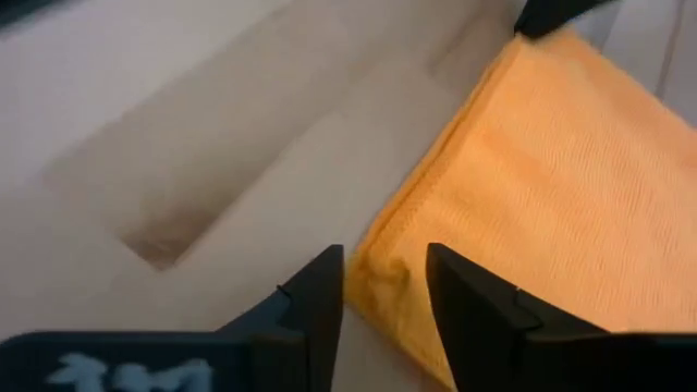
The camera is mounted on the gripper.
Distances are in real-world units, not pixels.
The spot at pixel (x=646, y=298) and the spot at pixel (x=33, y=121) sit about 9.4 inches from each other.
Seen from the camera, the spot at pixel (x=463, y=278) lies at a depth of 3.1 inches.
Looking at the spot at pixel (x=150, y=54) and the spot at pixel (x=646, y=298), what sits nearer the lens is the spot at pixel (x=150, y=54).
